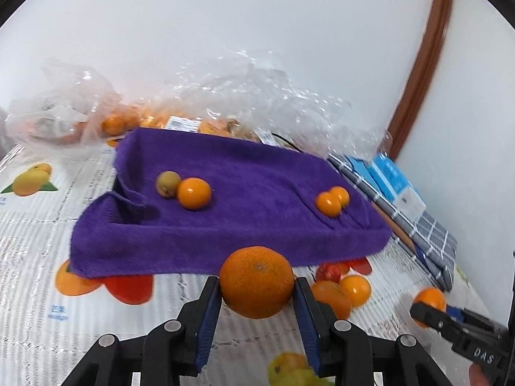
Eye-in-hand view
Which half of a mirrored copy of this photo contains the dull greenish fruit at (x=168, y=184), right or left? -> right
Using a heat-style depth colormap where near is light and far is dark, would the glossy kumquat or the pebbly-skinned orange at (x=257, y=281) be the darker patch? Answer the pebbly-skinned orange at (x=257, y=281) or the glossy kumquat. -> the glossy kumquat
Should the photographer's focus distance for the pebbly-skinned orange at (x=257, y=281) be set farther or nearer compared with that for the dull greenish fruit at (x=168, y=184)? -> nearer
